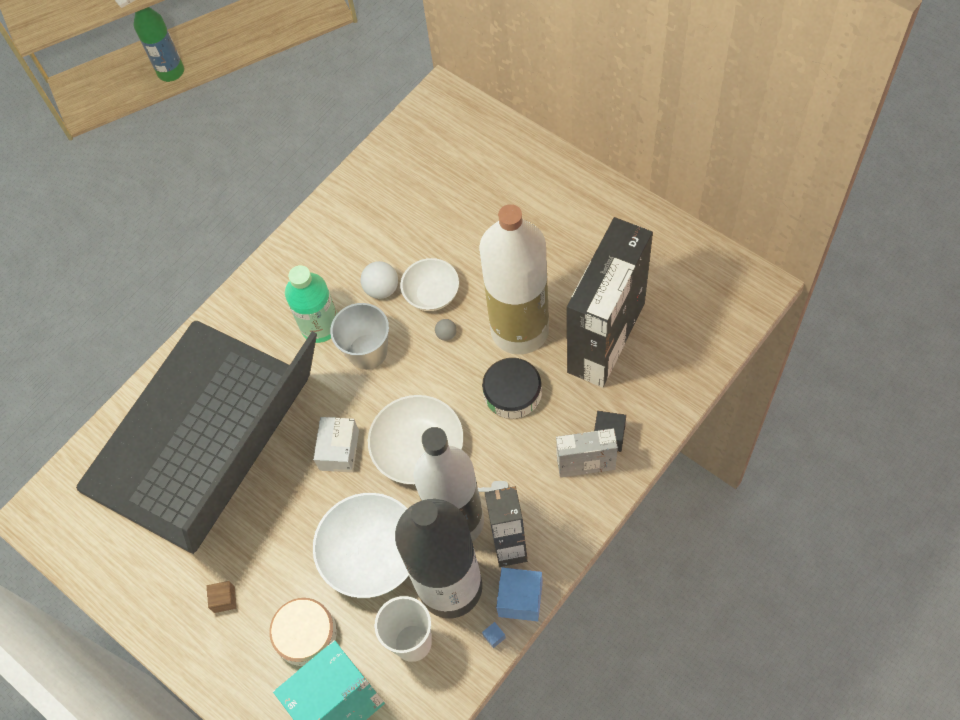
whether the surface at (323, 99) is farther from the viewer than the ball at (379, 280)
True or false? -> true
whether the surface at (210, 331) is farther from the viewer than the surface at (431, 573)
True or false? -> true
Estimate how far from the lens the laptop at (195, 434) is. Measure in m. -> Around 1.70 m.
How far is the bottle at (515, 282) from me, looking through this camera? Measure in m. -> It's about 1.55 m away.
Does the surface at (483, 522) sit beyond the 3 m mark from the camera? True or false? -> false
